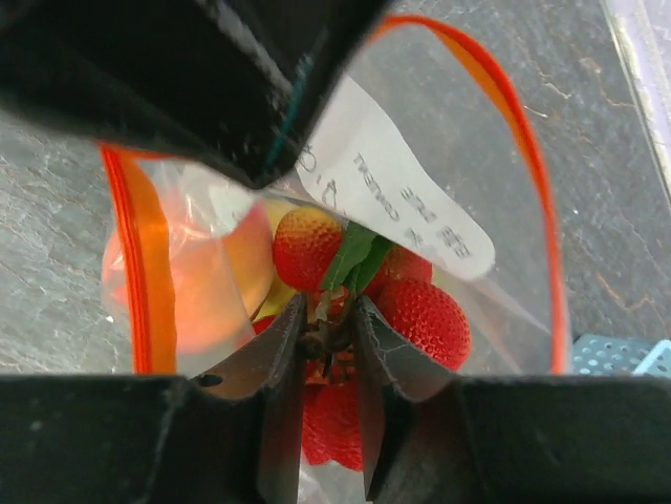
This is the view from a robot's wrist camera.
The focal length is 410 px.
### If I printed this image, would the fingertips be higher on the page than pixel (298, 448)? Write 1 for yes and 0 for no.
1

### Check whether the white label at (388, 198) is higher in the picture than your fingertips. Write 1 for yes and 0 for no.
1

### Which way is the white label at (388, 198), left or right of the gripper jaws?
right

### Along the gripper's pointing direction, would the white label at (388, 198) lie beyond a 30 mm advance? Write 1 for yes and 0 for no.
0

